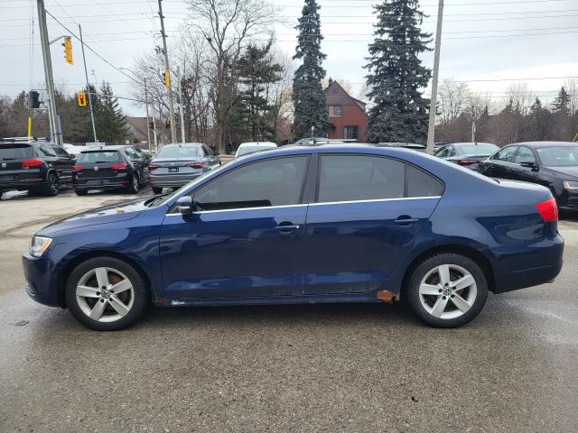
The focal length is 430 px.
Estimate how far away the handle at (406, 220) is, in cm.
324.0
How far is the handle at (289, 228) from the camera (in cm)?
323.0
